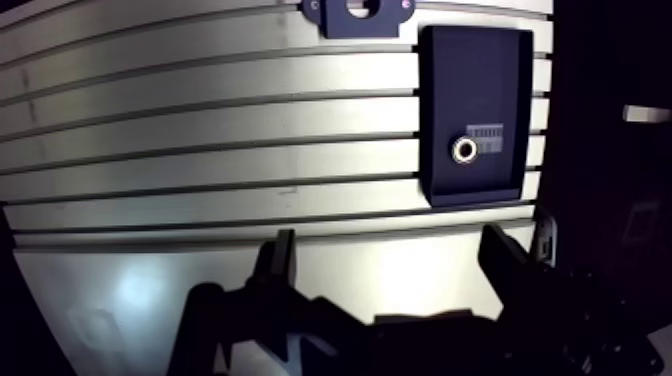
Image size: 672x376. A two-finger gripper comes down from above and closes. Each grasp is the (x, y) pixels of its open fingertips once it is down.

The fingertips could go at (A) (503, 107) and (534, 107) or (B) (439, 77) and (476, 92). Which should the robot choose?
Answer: A

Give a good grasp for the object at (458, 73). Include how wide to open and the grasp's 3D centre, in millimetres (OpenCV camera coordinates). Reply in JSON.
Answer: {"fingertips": [[417, 117], [488, 115]], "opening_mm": 90, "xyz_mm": [154, -87, 420]}

